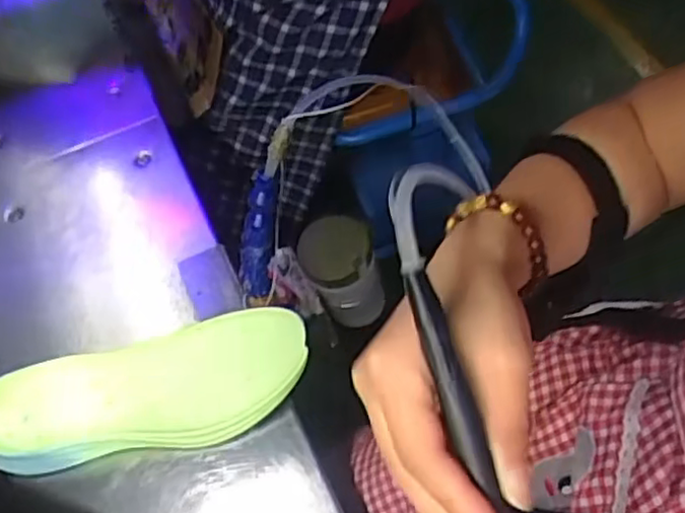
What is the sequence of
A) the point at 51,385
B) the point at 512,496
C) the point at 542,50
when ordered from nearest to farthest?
the point at 512,496, the point at 51,385, the point at 542,50

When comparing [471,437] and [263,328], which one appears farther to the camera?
[263,328]

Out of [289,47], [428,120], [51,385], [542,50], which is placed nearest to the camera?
[51,385]

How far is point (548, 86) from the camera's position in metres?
1.684

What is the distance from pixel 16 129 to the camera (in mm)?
807

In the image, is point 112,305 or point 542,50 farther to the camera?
point 542,50

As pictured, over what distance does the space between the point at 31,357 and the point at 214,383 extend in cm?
19.1

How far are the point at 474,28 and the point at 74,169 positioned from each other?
0.686 meters

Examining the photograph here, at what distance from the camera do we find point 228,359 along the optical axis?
609 mm

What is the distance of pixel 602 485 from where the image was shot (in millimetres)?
452

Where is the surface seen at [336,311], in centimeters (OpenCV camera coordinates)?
(-0.6, 6.0, 75.7)

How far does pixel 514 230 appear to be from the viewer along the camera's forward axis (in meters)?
0.320

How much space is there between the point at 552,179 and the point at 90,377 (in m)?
0.435

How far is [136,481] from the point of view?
0.589 metres

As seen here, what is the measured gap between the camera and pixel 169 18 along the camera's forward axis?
3.680 ft

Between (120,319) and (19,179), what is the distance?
22.9 centimetres

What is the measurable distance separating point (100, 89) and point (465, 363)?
2.250ft

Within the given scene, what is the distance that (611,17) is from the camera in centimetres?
167.9

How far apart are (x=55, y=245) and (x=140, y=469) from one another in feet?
0.884

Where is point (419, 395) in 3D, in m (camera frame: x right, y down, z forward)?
(0.028, 0.051, 0.254)

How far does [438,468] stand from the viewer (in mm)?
252

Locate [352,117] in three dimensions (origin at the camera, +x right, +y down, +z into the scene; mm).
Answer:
(15, -204, 1018)

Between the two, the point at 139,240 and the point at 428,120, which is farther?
the point at 428,120
